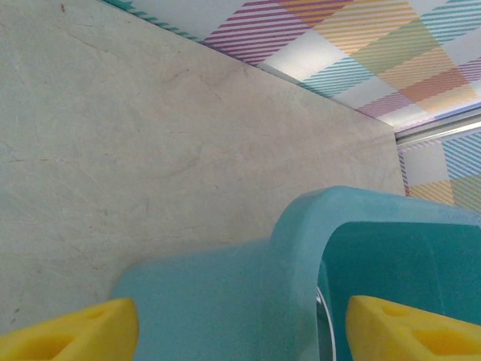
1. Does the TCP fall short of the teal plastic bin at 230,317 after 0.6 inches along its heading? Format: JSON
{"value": true}
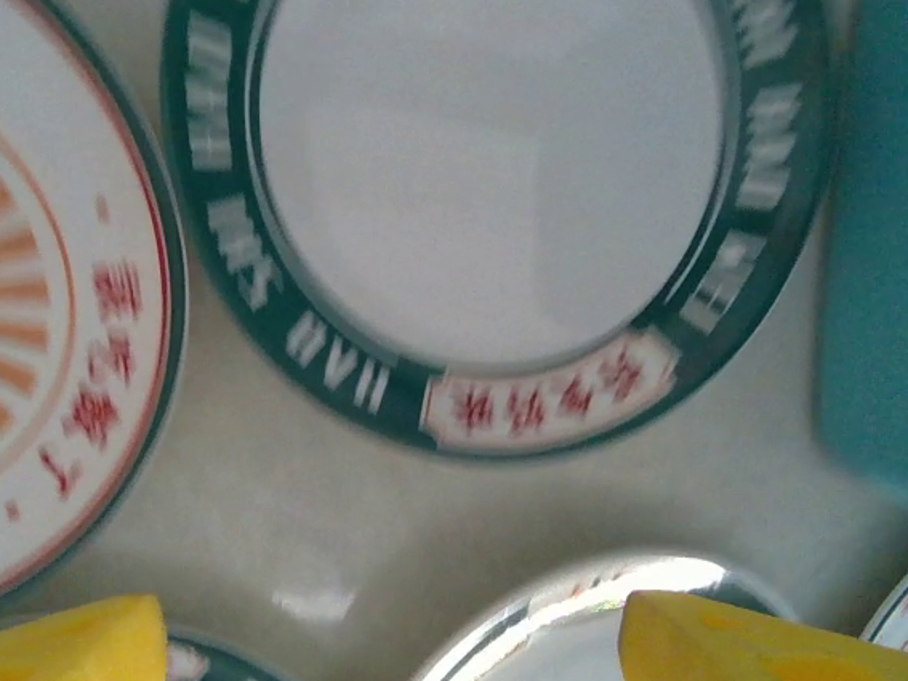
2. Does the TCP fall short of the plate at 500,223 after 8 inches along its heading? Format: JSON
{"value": false}
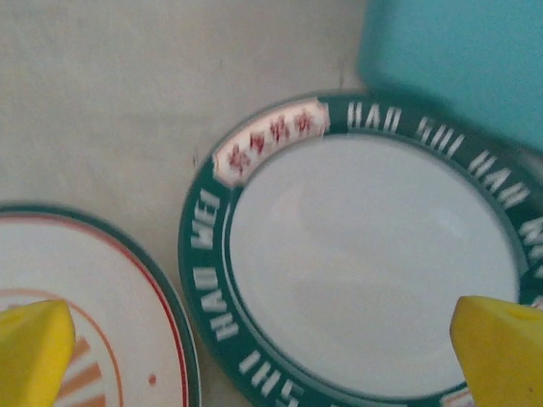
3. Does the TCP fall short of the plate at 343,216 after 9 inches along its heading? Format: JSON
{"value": false}
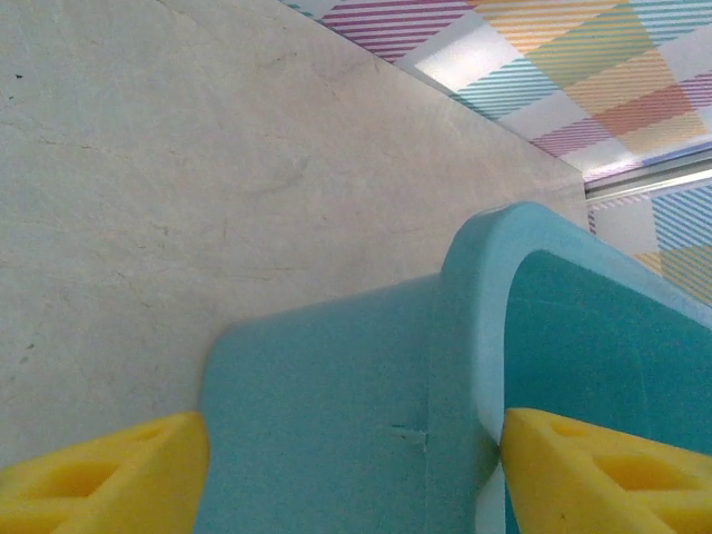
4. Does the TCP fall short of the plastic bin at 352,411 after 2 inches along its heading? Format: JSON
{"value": false}
